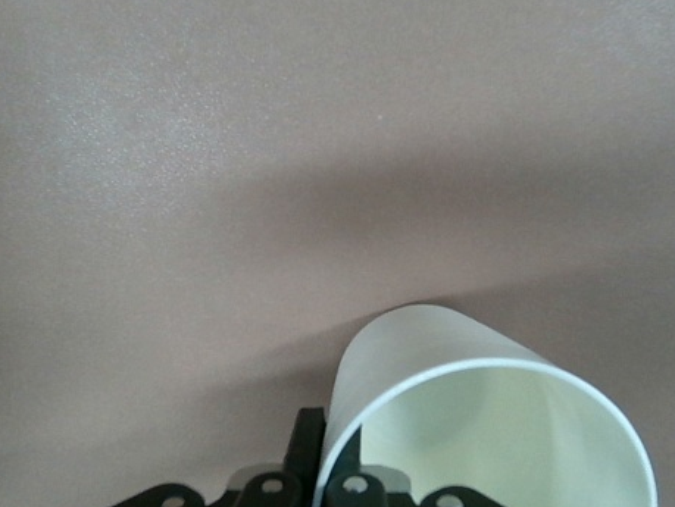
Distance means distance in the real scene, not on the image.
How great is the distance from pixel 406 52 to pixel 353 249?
2.64 inches

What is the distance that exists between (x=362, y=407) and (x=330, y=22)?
0.124 metres

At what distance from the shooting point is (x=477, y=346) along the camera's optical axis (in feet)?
0.435

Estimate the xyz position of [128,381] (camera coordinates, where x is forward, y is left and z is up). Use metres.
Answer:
(0.200, 0.072, -0.044)

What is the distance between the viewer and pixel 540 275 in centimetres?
19.5

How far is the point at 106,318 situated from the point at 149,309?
0.58 inches

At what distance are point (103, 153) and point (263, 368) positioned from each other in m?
0.089

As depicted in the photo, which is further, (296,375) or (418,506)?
(296,375)

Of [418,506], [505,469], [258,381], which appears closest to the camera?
[418,506]

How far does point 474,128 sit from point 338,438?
0.375ft

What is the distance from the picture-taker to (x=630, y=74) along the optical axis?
18.5 cm

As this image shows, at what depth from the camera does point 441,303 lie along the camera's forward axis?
196 millimetres

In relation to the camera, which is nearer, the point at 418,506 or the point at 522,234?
the point at 418,506

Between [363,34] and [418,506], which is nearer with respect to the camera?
[418,506]

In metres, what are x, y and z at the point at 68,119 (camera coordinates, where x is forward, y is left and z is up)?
(0.187, 0.087, 0.043)

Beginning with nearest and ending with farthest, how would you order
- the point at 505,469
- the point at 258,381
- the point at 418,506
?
the point at 418,506, the point at 505,469, the point at 258,381

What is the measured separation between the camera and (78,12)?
181 mm

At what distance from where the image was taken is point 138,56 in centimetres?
18.4

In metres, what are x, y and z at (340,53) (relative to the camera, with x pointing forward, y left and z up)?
(0.184, -0.001, 0.065)

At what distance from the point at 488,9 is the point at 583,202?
0.072 meters

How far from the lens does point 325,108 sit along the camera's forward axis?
186mm

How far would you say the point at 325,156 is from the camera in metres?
0.189

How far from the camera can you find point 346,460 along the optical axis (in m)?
0.130
